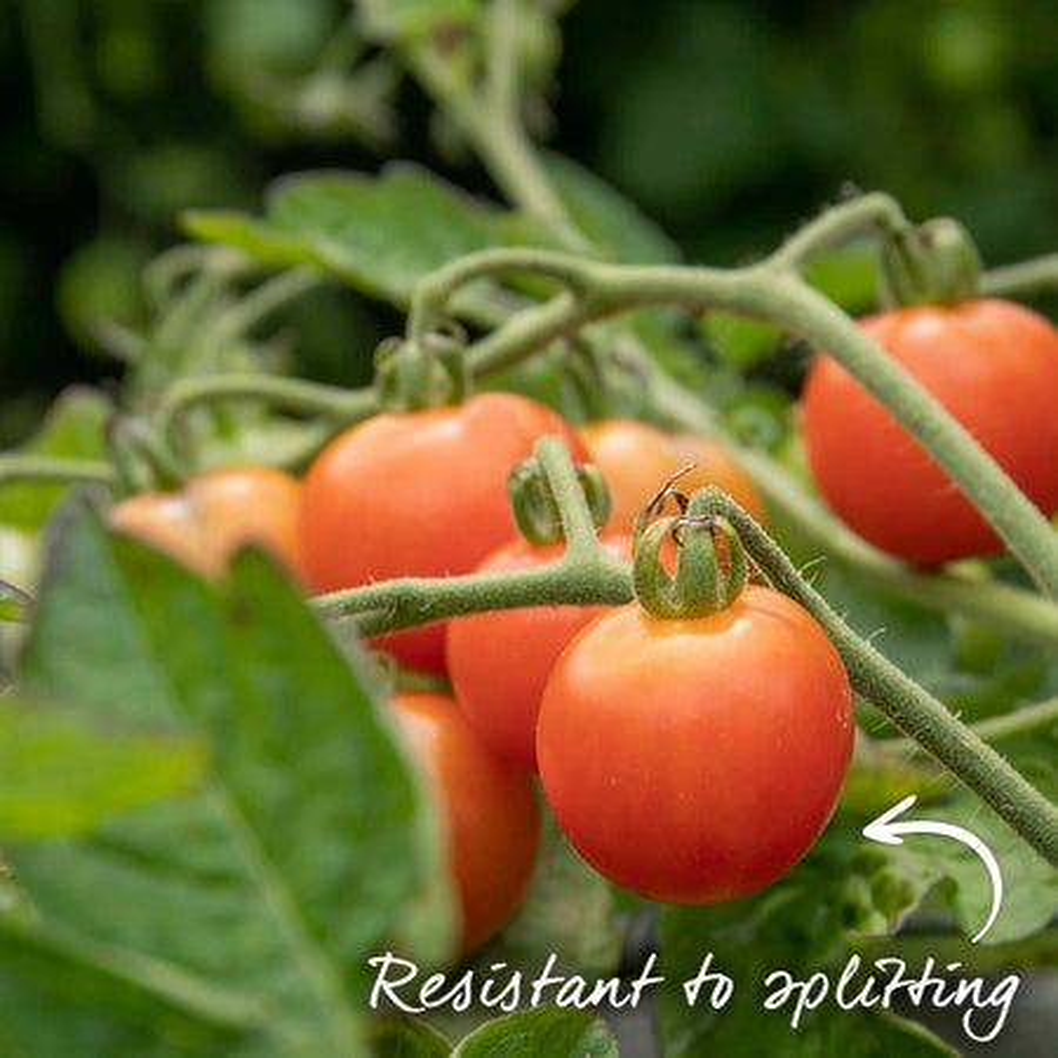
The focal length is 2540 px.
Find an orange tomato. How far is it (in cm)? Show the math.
Location: (473, 812)
Endpoints: (433, 694), (509, 920)
Size in the image = sqrt((509 - 433)**2 + (920 - 694)**2) = 238 px
Real size ~ 2.7 cm
Distance = focal length * real size / size in the image = 2540 * 2.7 / 238 = 28.8 cm
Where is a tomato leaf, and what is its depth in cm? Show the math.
Location: (360, 229)
Endpoints: (186, 229), (504, 229)
Size in the image = 504 - 186 = 318 px
Real size ~ 4.6 cm
Distance = focal length * real size / size in the image = 2540 * 4.6 / 318 = 36.7 cm
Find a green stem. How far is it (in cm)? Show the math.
Location: (499, 588)
Endpoints: (323, 614), (596, 539)
Size in the image = sqrt((596 - 323)**2 + (614 - 539)**2) = 283 px
Real size ~ 2.8 cm
Distance = focal length * real size / size in the image = 2540 * 2.8 / 283 = 25.1 cm
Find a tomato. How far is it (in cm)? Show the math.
Location: (697, 746)
Endpoints: (560, 824), (840, 661)
Size in the image = sqrt((840 - 560)**2 + (824 - 661)**2) = 324 px
Real size ~ 3.0 cm
Distance = focal length * real size / size in the image = 2540 * 3.0 / 324 = 23.5 cm
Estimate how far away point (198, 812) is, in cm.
18.9
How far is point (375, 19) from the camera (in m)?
0.472
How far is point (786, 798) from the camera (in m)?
0.238
